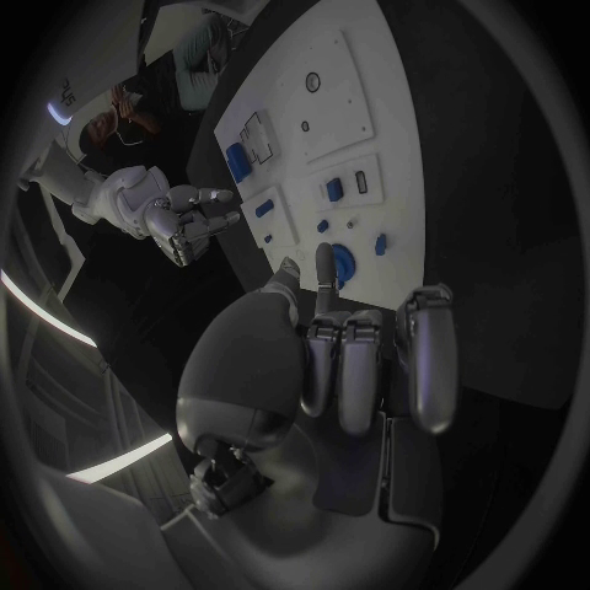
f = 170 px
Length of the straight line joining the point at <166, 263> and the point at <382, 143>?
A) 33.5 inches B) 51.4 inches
B
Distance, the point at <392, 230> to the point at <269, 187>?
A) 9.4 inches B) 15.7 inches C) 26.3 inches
A
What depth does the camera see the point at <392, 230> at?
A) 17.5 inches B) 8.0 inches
B
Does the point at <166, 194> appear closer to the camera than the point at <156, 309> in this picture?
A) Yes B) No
A
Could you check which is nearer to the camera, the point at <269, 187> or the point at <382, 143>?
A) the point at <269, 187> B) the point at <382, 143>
B
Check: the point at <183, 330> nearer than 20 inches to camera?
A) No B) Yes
A
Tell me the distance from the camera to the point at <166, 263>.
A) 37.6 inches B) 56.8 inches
A
